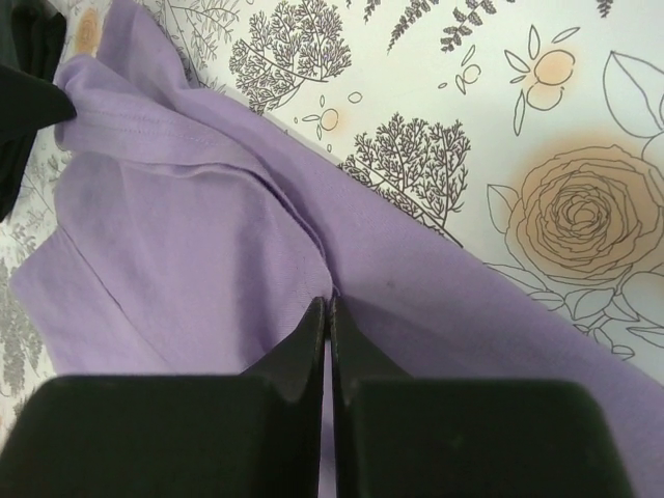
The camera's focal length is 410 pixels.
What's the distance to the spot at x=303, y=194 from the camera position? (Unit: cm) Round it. about 16 cm
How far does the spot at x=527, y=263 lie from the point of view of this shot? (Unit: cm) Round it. about 12 cm
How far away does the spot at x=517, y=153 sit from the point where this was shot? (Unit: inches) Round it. about 5 in
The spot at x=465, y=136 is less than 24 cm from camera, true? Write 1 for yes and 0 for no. 1
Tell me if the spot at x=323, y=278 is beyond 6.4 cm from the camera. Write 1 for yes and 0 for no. 1
